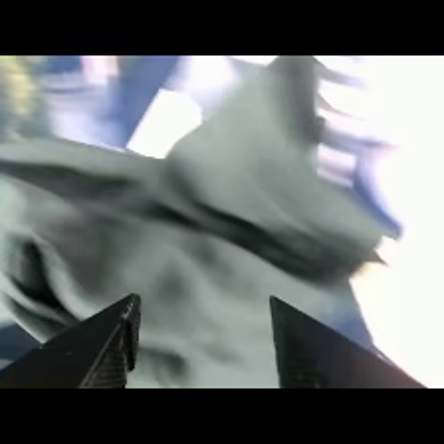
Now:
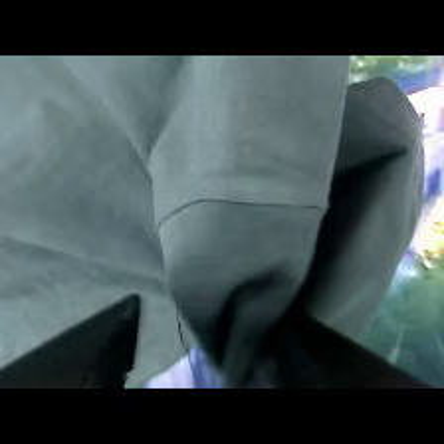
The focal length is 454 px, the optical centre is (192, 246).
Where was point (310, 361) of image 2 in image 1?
on the gripper
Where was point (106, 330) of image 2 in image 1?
on the gripper
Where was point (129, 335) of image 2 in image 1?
on the gripper
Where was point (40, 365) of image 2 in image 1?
on the gripper
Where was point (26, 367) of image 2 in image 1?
on the gripper
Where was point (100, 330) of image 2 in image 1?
on the gripper
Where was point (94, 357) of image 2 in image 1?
on the gripper
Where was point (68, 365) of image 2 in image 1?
on the gripper
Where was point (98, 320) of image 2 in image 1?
on the gripper
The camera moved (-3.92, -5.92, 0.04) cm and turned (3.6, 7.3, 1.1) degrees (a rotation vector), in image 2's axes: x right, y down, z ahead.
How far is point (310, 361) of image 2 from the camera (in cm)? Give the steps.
In image 1: it moves with the camera, so can't triangulate
Estimated depth ≈ 11.9 cm
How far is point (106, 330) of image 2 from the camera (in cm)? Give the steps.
In image 1: it moves with the camera, so can't triangulate
Estimated depth ≈ 13.0 cm
